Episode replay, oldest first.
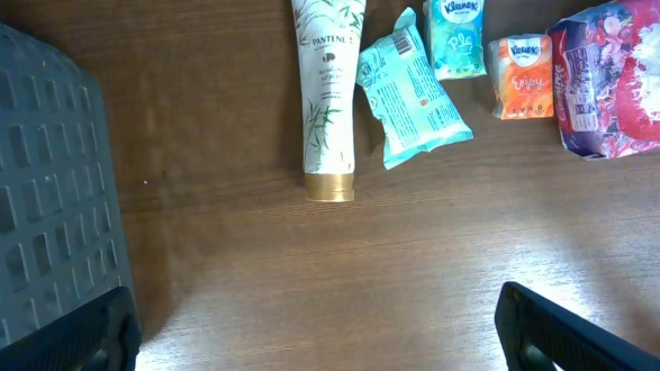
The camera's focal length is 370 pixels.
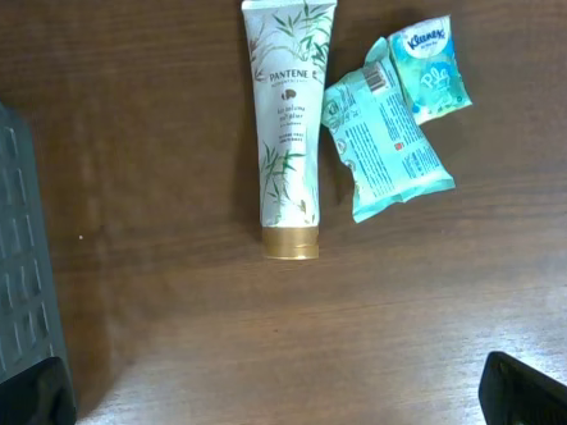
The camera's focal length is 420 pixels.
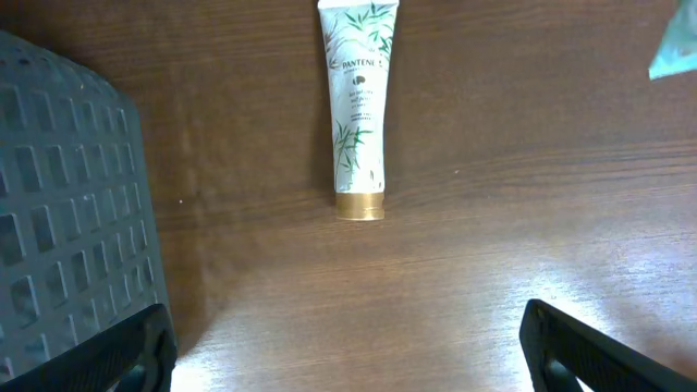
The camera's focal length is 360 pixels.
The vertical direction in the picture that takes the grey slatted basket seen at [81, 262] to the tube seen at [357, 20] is up.
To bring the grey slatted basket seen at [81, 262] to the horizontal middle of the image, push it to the right.
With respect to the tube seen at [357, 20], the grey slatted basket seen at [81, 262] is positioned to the left in the frame.
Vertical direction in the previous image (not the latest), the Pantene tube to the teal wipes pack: down.
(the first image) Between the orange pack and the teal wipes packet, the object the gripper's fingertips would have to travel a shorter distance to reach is the teal wipes packet.
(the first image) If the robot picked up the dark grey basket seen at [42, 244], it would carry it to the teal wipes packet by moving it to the right in the frame.
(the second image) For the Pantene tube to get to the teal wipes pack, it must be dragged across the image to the right.
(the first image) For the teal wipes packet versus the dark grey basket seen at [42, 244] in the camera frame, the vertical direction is up.
